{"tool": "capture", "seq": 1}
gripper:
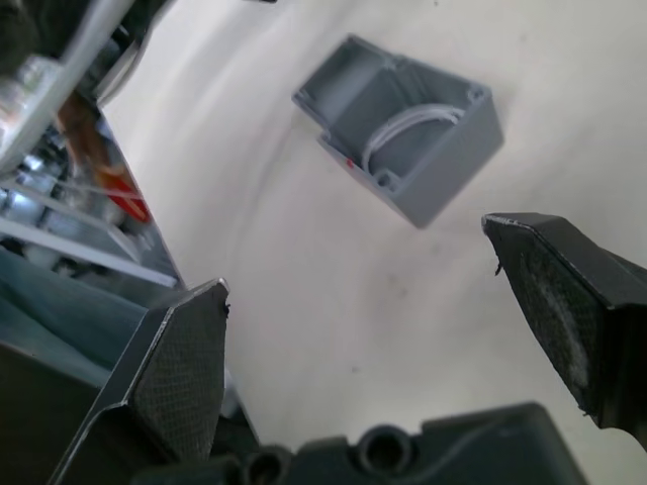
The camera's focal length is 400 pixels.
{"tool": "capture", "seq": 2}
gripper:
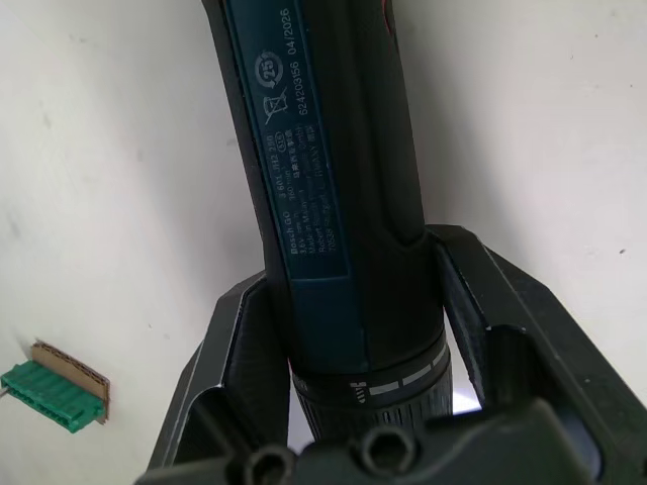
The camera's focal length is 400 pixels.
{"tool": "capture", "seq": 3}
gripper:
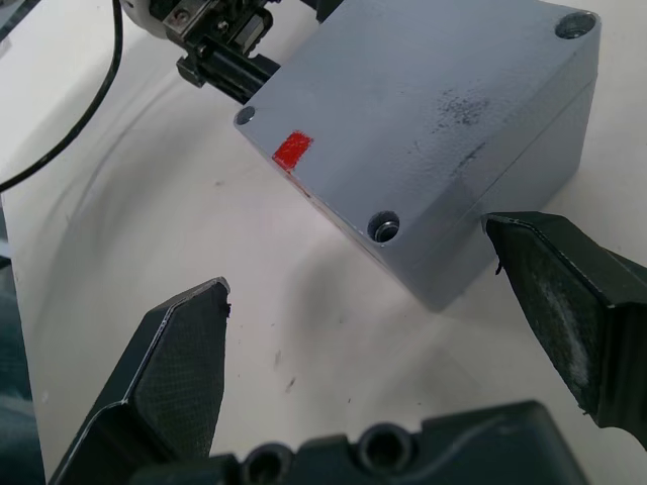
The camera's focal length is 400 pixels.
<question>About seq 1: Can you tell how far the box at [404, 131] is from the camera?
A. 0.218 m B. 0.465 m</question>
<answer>A</answer>
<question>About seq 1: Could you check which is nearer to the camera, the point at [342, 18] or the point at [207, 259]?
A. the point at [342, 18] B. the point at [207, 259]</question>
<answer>B</answer>
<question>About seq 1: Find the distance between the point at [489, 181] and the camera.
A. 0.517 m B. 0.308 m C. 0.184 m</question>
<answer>C</answer>
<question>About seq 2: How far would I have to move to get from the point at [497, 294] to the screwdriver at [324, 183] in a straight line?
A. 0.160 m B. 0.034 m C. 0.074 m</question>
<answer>B</answer>
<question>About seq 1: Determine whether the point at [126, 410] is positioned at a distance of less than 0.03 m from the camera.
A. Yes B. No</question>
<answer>B</answer>
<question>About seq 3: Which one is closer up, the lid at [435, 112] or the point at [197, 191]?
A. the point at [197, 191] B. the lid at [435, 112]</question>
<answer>B</answer>
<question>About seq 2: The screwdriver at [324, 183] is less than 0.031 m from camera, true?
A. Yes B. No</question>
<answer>B</answer>
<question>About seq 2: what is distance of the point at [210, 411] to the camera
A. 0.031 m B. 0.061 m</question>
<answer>B</answer>
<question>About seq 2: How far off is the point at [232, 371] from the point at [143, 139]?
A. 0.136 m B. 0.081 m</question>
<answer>B</answer>
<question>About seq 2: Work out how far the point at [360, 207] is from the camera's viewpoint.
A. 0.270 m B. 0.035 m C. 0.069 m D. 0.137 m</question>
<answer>C</answer>
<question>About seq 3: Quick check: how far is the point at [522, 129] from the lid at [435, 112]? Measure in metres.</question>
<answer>0.020 m</answer>
